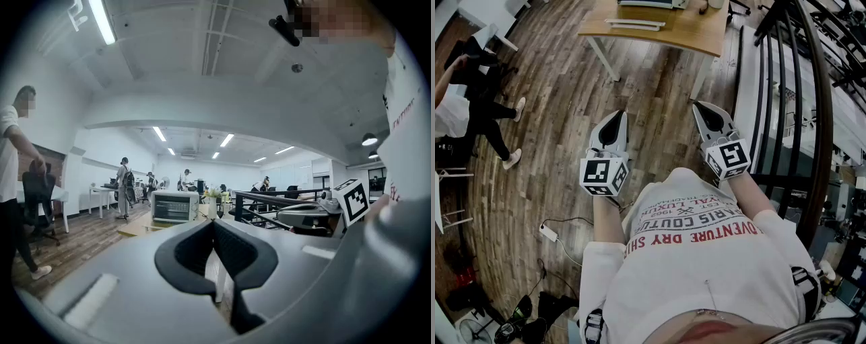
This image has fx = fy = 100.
Input: distance from camera to the spot at <136, 123>? A rough figure will do. Answer in a sentence.
Output: Measured from the camera, the spot at <136, 123> is 154 cm away.
Input: How far is the spot at <136, 130> from me, looking through this camera? A rough figure will do. Answer in a sentence.
Output: Along the camera's viewing axis, the spot at <136, 130> is 365 cm out.
Input: Along the viewing direction, how far away is the spot at <187, 94>? A rough figure will do. Answer in a sentence.
Output: Relative to the camera, the spot at <187, 94> sits at a depth of 167 cm.
Input: What's the distance from my viewpoint to the spot at <285, 113>? A rough figure will do. Answer in a sentence.
Output: The distance from the camera to the spot at <285, 113> comes out to 202 cm.
Input: camera to the spot at <195, 163> distance pls
A rough figure will do. Answer in a sentence.
Output: The spot at <195, 163> lies at roughly 550 cm from the camera.
Input: Estimate depth: the spot at <140, 114>. A rough figure will do. Answer in a sentence.
Output: In this image, the depth of the spot at <140, 114> is roughly 147 cm.
Input: Camera distance of the spot at <128, 175>? A rough figure will do. Answer in a sentence.
Output: The range from the camera to the spot at <128, 175> is 225 cm.
